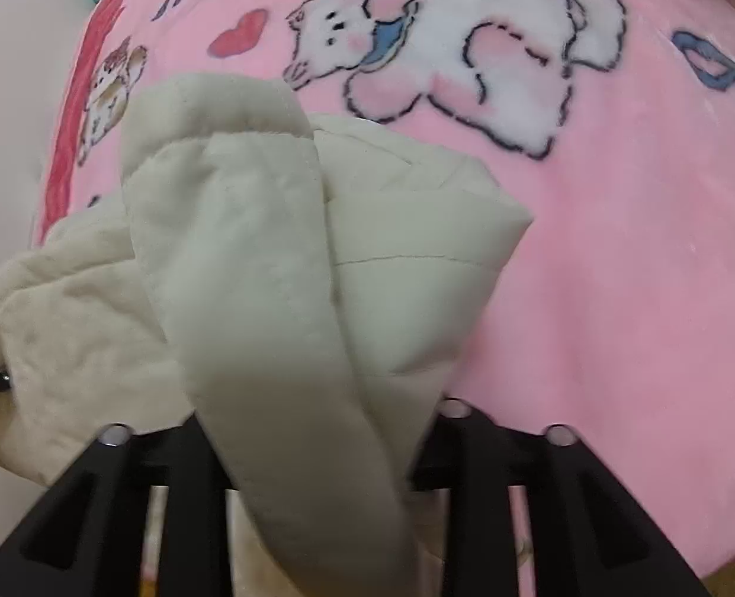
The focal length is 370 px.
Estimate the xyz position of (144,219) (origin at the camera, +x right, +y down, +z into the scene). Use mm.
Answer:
(-50, -17, 70)

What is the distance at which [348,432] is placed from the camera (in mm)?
74

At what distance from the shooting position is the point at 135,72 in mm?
349

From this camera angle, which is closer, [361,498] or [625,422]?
[361,498]

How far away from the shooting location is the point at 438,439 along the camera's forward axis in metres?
0.08

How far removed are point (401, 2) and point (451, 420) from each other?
281 millimetres

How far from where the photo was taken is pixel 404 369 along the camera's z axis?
8.7 centimetres

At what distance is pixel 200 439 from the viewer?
0.236 feet

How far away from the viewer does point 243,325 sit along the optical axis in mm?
70

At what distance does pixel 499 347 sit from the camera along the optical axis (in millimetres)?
164

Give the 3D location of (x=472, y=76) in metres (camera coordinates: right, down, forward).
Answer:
(0.067, -0.130, 0.183)

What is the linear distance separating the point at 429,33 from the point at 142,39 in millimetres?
476

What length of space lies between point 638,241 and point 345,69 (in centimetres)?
21.3

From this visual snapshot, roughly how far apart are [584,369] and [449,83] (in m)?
0.18

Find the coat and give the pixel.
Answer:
(250, 247)

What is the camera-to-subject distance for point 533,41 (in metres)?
0.17

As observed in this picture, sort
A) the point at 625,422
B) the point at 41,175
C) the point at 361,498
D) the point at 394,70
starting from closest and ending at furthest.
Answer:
the point at 361,498
the point at 625,422
the point at 394,70
the point at 41,175

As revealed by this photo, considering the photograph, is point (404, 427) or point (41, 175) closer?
point (404, 427)
